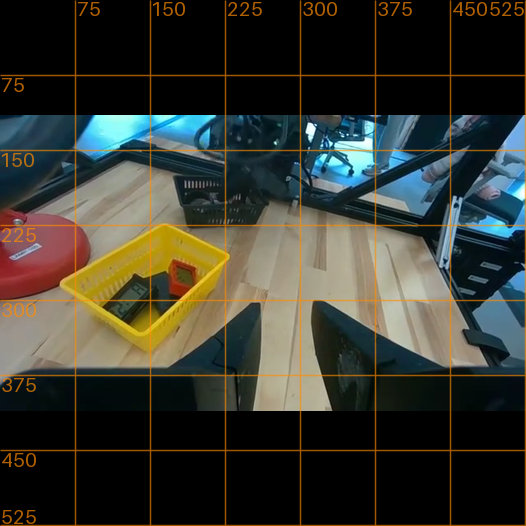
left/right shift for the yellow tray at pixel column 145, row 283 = left 156 mm
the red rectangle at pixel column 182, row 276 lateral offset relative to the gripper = left 120 mm
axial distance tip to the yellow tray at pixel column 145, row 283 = 197 mm
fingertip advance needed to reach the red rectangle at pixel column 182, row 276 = 226 mm
